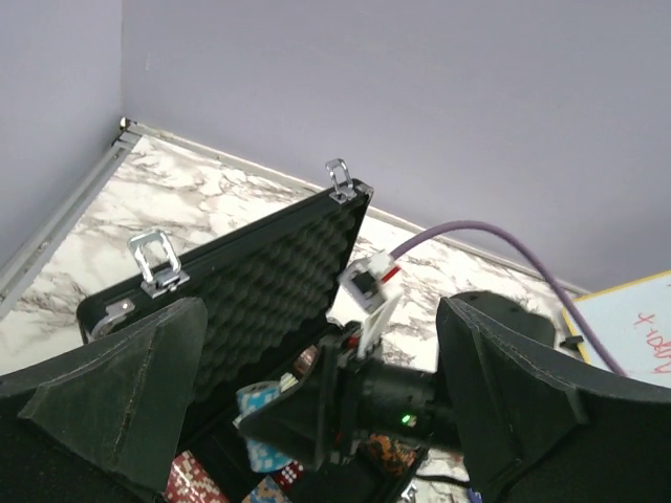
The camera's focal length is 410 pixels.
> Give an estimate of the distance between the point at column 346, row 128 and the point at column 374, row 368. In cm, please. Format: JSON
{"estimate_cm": 49.9}
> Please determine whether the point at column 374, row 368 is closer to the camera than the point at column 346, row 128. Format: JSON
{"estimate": true}
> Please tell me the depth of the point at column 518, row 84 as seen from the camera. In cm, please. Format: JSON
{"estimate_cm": 62.7}
